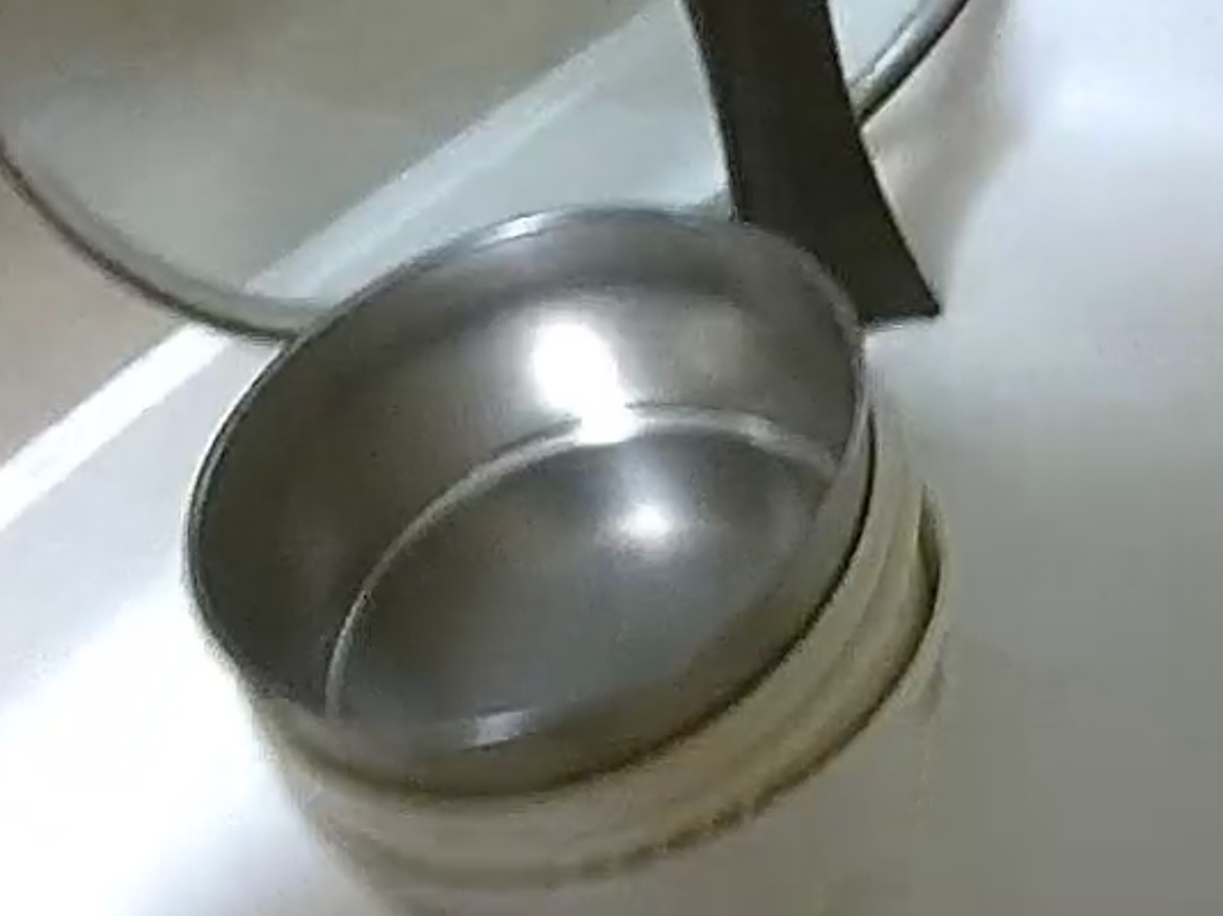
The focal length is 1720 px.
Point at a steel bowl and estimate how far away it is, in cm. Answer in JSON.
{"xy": [534, 502], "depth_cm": 31.1}
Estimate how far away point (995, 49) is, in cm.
52.4
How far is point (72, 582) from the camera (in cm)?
43.0
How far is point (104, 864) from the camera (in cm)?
38.4
